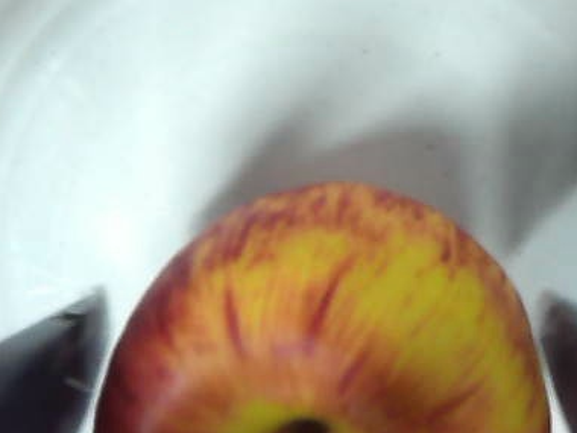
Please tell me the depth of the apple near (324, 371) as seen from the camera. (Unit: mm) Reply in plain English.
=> In camera coordinates, the apple near (324, 371) has a depth of 85 millimeters.
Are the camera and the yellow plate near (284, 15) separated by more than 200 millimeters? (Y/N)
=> N
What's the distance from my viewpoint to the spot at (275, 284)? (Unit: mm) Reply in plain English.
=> From where the picture was taken, the spot at (275, 284) is about 88 millimeters away.
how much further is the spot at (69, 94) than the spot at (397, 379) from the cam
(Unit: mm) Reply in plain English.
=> The extra depth of the spot at (69, 94) over the spot at (397, 379) is 61 millimeters.
